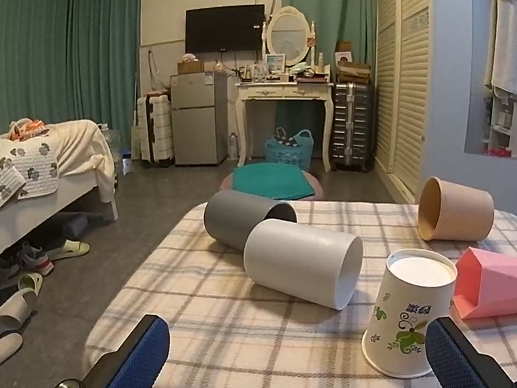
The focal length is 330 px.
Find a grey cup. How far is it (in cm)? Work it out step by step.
Pixel: (244, 219)
Edge pixels: (242, 252), (255, 195)
Size in the image = √((255 - 242)² + (252 - 195)²) = 58 px
Real size ≈ 6.8 cm
Depth = focal length × real size / size in the image = 330 × 6.8 / 58 = 38.7 cm
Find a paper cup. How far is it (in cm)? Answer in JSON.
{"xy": [408, 316], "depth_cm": 21.3}
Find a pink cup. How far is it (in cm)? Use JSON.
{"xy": [502, 284], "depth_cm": 25.7}
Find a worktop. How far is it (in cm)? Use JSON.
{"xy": [255, 343], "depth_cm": 26.7}
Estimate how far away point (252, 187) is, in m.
0.776
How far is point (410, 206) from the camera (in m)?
0.552
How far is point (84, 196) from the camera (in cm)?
159.9
